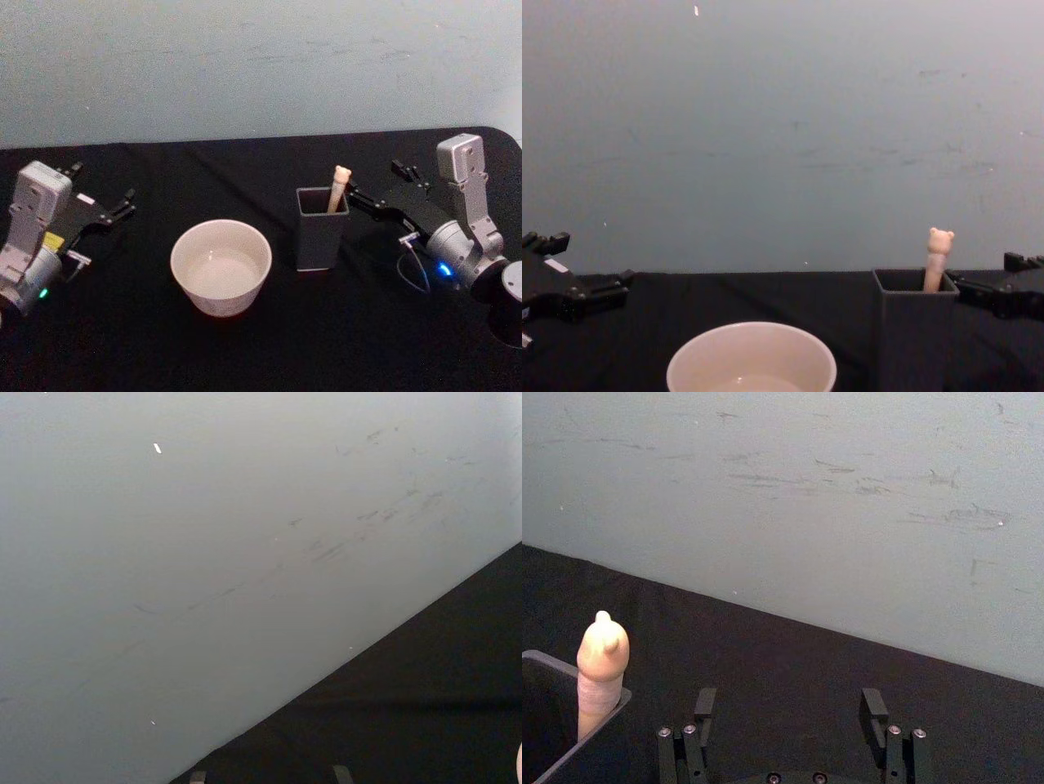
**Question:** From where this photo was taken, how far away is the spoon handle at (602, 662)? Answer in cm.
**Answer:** 12.5

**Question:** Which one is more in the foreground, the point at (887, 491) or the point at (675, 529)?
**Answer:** point at (887, 491)

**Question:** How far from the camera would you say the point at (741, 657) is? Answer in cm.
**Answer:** 36.2

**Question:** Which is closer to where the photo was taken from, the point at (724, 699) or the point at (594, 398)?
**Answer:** point at (724, 699)

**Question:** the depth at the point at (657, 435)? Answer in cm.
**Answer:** 40.0

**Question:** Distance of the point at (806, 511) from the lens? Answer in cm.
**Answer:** 37.5

